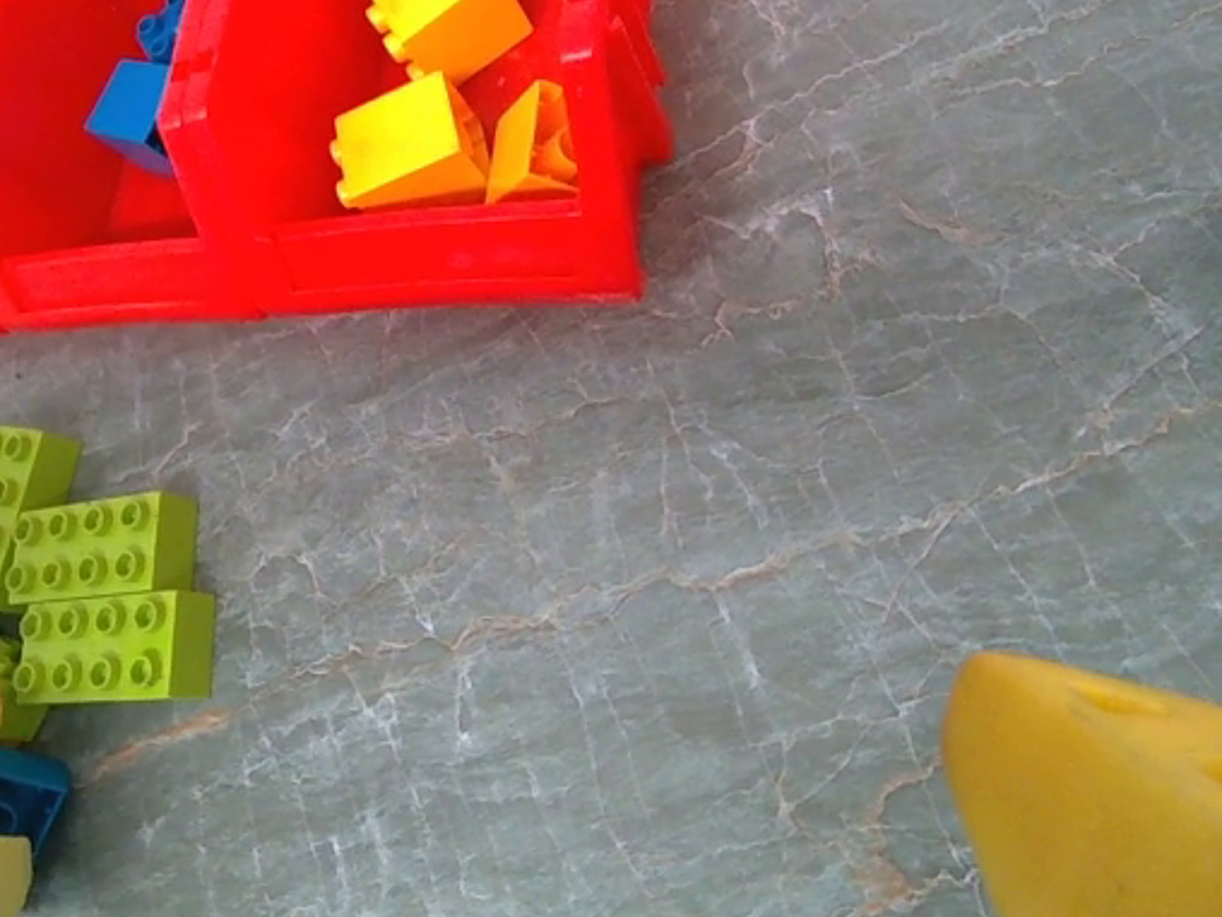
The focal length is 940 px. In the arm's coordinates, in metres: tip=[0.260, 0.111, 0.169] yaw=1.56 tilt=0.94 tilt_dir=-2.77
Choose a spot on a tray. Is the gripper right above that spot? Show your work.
Tray: at (414, 256)
Where the gripper would land: (771, 715)
Gap right in the picture ≈ -0.074 m
Gap up in the picture ≈ 0.118 m
Picture right, in the arm's axes = (cos(yaw), sin(yaw)) = (cos(1.56), sin(1.56)) = (0.011, 1.000)
Picture up, in the arm's axes = (-sin(yaw), cos(yaw)) = (-1.000, 0.011)
Move = gap right × picture right + gap up × picture up = -0.074 × (0.011, 1.000) + 0.118 × (-1.000, 0.011) = (-0.119, -0.073) m
Goal = tip + move = (0.260, 0.111) + (-0.119, -0.073) = (0.141, 0.038) m
Length of the move = √((-0.119)² + (-0.073)²) = 0.140 m
Lined up (within 0.02 m)? 0.140 ≥ 0.02, so no
